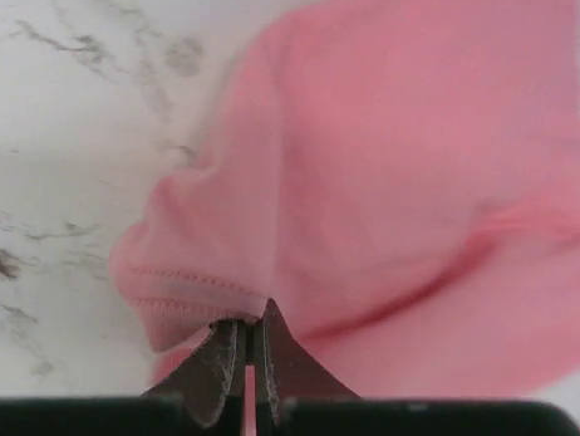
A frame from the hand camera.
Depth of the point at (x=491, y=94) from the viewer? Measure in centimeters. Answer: 21.1
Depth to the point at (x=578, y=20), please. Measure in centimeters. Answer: 21.9
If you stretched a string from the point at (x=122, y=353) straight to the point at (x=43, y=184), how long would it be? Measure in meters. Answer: 0.082
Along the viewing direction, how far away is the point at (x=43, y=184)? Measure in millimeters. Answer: 161
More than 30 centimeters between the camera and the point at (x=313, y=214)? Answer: nope
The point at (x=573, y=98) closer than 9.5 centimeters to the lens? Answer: nope
